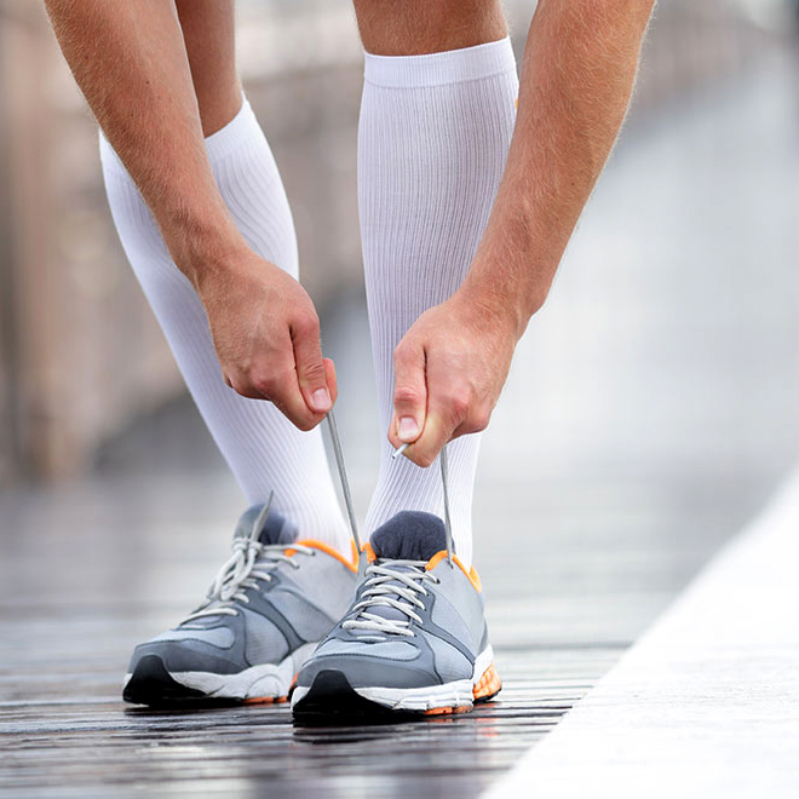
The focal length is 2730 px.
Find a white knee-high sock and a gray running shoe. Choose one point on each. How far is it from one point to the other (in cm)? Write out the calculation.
White knee-high sock: pixel (427, 228), depth ≈ 205.5 cm
Gray running shoe: pixel (247, 621), depth ≈ 208.0 cm
Difference across the image ≈ 32.8 cm
Depth difference = 208.0 − 205.5 = 2.5 cm
Distance = √(difference across the image² + depth difference²) = √(32.8² + 2.5²) = 32.9 cm
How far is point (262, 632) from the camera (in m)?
2.075
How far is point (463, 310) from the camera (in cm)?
186.9
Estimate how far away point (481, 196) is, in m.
2.055
